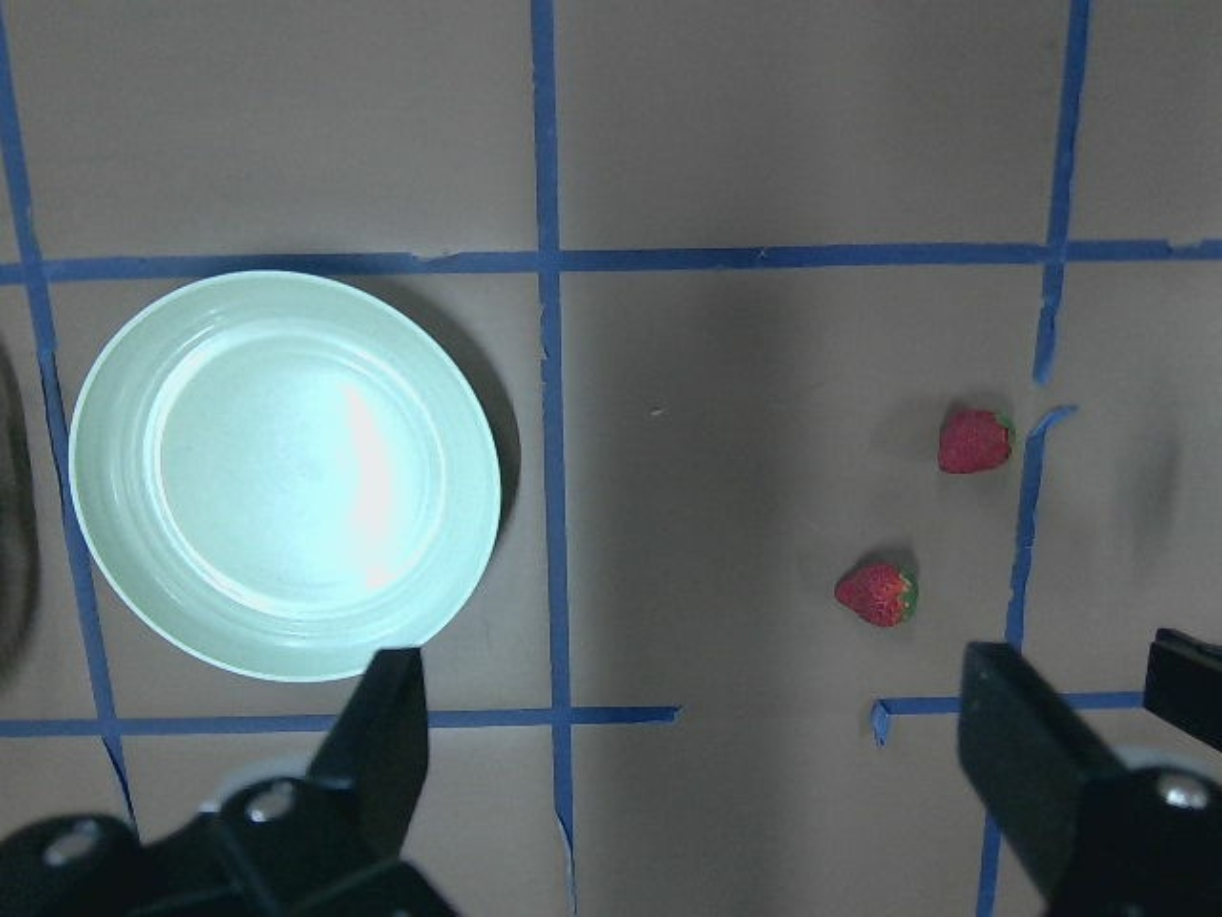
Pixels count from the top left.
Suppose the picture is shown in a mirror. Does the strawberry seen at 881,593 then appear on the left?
yes
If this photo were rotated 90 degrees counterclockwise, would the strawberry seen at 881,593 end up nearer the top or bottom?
top
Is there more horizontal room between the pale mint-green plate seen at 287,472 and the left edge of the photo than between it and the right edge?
no
